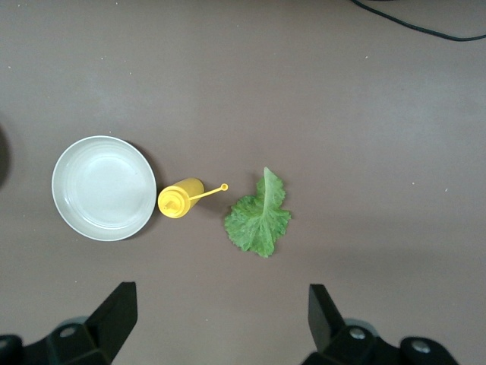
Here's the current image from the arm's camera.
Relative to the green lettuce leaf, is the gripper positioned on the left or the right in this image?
left
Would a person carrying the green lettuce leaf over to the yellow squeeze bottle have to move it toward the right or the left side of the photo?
left
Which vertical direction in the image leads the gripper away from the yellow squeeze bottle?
down
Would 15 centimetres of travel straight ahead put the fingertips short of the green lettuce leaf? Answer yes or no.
yes
